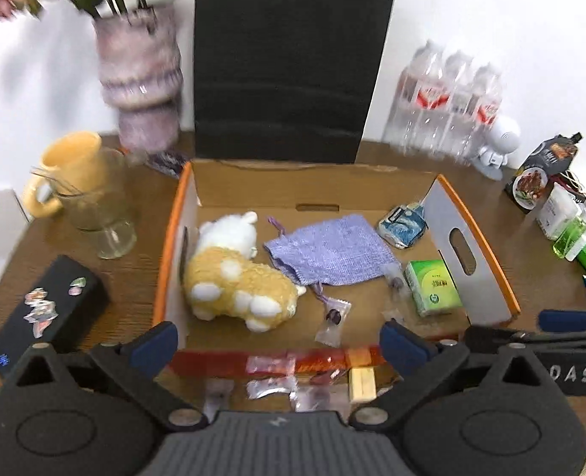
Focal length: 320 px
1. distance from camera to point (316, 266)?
Somewhere near 13.1 inches.
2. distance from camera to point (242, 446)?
Somewhere near 1.9 inches.
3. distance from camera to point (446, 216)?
Somewhere near 15.0 inches.
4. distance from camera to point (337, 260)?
Somewhere near 13.7 inches.
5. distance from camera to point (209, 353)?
Somewhere near 8.2 inches.
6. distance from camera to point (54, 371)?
Somewhere near 2.5 inches.
